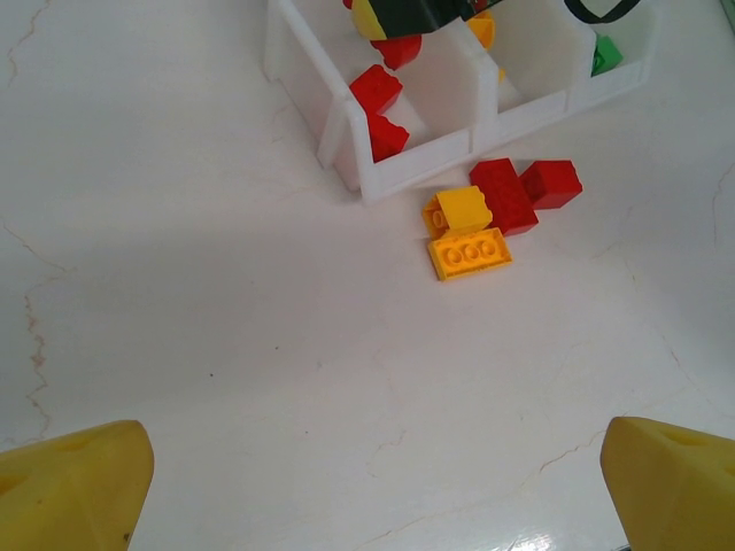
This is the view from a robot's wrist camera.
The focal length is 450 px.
**Question:** Shifting the gripper to the camera's right: is that moving closer to the red lego seen at x=496, y=178?
**Answer:** yes

**Question:** Suppose the gripper grabbed at its current spot and missed the yellow lego seen at x=463, y=255; from the camera's view, was the miss to the left or right of the yellow lego seen at x=463, y=255?
**Answer:** left

**Question:** Would it be wrong to say the red lego seen at x=496, y=178 is in the right half of the picture?
**Answer:** no

